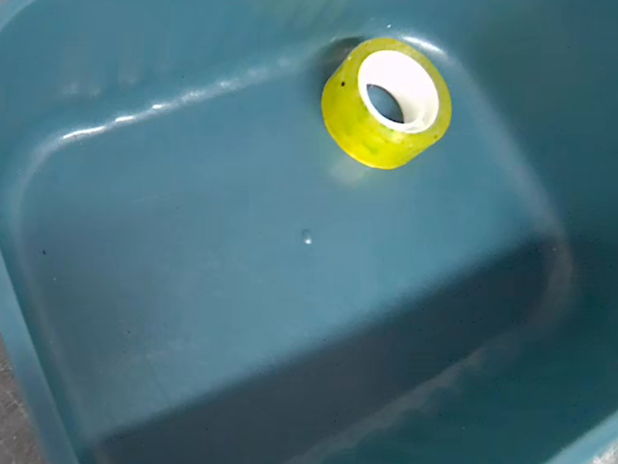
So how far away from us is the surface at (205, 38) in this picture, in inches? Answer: 8.0 inches.
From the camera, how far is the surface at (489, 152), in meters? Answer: 0.286 meters.
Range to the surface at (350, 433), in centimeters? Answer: 20.9 centimeters.
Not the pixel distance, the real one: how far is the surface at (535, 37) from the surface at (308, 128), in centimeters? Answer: 9.7 centimeters.
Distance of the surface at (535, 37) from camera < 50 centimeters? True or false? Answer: True.
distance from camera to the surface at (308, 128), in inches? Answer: 9.6 inches.
